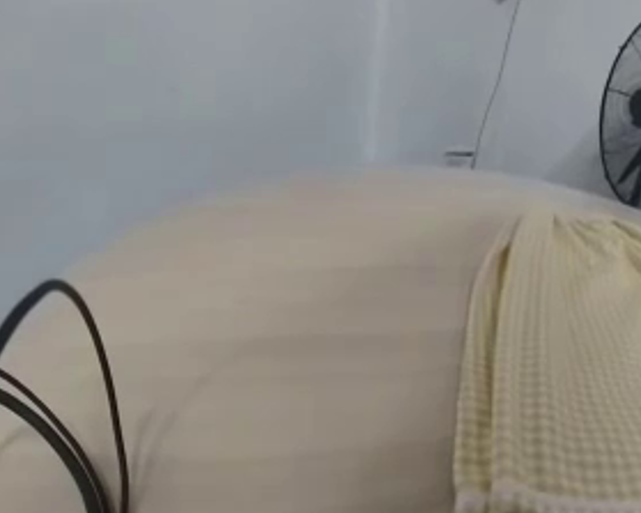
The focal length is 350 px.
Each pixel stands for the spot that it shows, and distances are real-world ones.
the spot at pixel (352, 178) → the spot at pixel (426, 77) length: 38.6 inches
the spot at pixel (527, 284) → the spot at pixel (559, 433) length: 5.8 inches
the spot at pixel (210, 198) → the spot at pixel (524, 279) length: 17.3 inches
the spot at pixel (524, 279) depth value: 9.1 inches
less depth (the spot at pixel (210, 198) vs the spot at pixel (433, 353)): the spot at pixel (433, 353)
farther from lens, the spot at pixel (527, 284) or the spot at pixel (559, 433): the spot at pixel (527, 284)
